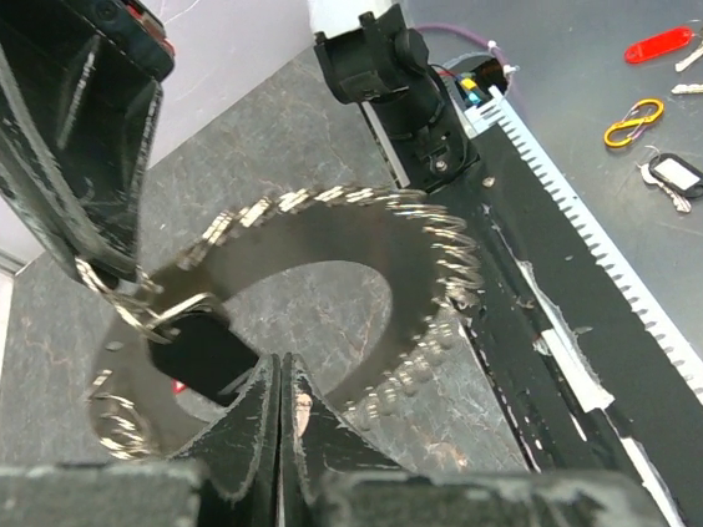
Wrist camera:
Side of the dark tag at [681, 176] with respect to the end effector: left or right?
Right
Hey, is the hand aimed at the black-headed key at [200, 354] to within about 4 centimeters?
Yes
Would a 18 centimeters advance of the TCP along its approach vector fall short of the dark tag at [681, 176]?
Yes
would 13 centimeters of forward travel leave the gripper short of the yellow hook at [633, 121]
Yes
